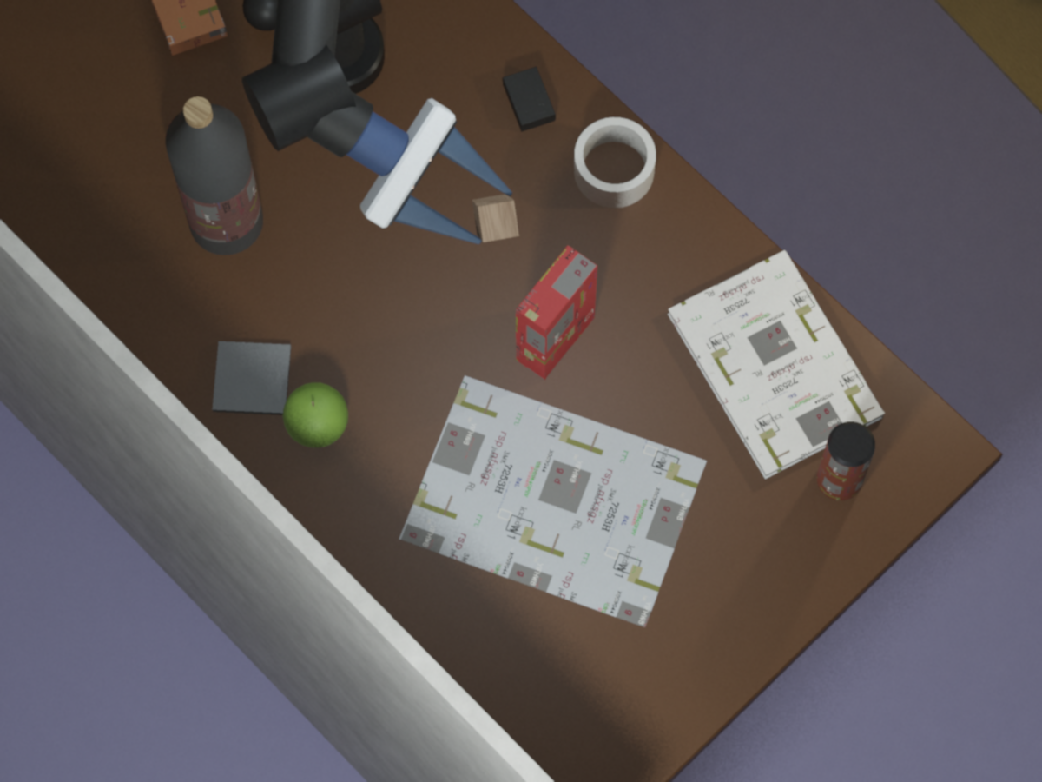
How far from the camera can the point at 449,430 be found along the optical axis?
330.7 centimetres

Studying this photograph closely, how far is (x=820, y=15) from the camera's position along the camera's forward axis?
178.24 inches

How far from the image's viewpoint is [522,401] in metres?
3.318

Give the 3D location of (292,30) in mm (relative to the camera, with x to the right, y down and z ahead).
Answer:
(-232, -365, 2911)

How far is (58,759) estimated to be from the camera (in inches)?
162.95

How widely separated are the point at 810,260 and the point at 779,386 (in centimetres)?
111.1

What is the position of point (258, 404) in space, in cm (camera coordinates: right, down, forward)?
(-30.3, 1.6, 331.0)

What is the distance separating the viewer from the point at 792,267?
335.5cm

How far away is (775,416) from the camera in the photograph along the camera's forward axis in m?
3.294

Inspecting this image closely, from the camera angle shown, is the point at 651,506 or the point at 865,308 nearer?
the point at 651,506

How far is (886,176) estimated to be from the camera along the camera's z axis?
4436mm

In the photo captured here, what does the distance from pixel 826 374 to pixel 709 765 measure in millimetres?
997

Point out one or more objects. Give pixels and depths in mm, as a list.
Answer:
- bottle (214, 177): 3168 mm
- tile (251, 378): 3320 mm

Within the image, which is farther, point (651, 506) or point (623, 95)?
point (623, 95)

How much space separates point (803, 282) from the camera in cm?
334.8

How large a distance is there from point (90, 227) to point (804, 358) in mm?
854

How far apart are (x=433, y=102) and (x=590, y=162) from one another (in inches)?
18.99

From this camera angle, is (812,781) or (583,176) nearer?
(583,176)
